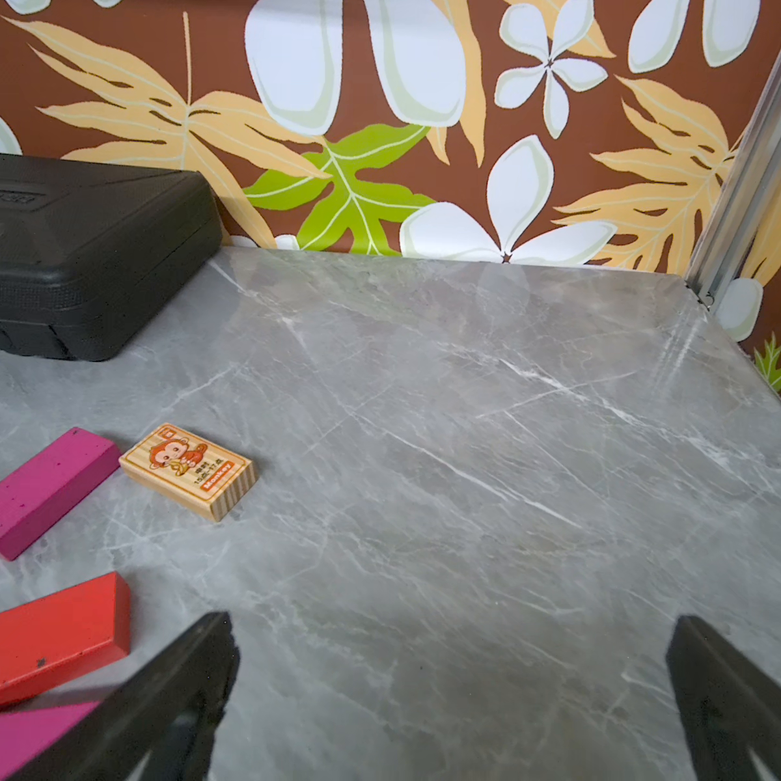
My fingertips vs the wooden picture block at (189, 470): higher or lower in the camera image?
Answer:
lower
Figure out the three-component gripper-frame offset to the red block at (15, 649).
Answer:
left 16.1 centimeters, down 6.3 centimeters, forward 3.9 centimeters
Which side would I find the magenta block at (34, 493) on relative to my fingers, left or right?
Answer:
left
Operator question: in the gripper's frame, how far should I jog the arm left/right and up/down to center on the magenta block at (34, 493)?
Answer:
left 19.7 centimeters, down 4.4 centimeters
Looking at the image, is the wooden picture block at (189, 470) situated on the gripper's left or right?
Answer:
left
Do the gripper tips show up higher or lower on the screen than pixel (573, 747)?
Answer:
higher
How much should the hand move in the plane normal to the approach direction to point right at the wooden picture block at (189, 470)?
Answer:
left 13.5 centimeters, down 4.5 centimeters
